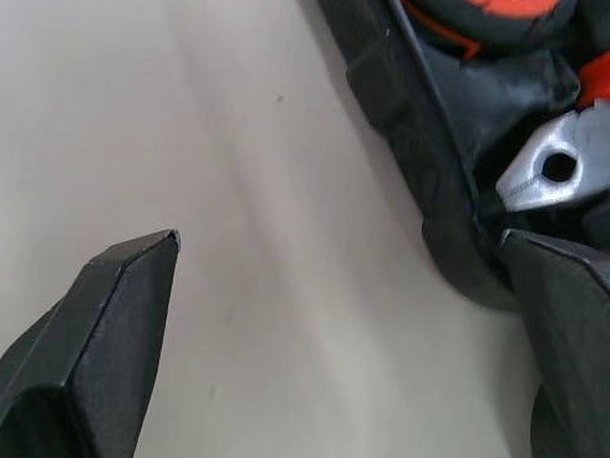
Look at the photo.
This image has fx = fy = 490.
Q: What is the Euclidean distance between the spot at <599, 173> and the spot at <291, 376> in millimetres? Just the number.
A: 90
Q: For the log: distance between the spot at <574, 375> and the spot at <472, 395> in millimetres? Just the number.
A: 55
Q: How far is the spot at <528, 19> from where the picture was taken in millimetres? Just the number.
A: 122
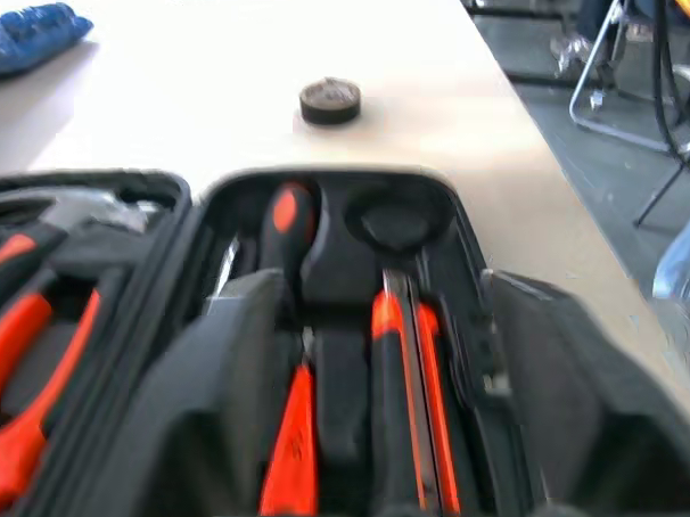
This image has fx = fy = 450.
Q: What is the Euclidean distance between the spot at <325, 456> and the spot at <479, 452> in millimetres? Just the number.
A: 52
Q: For the log: distance between the spot at <189, 508> and the spot at <109, 269> in millimetres? Just the number.
A: 166
Q: How far is the spot at <325, 456> from where the picture was taken in millimetres? Just the number.
A: 153
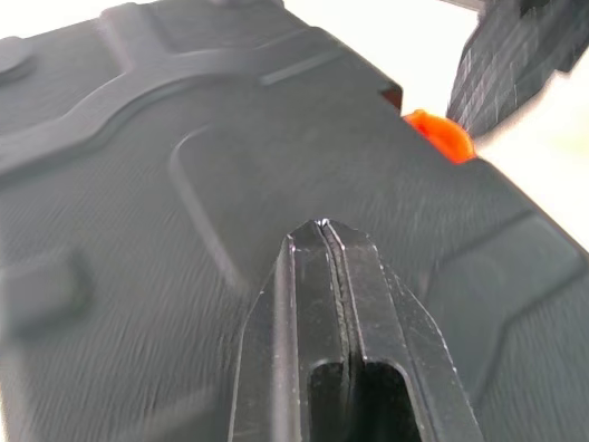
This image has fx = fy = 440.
Q: What is the Euclidean distance between the spot at <26, 232> and the spot at <379, 219> in millimetres? Just the number.
A: 92
Q: For the log: distance between the spot at <146, 157> and the spot at <552, 343> in millimetres? Just the number.
A: 114
Q: How far is the spot at <26, 232> from where the picture was taken in millimetres? Just the number.
A: 114
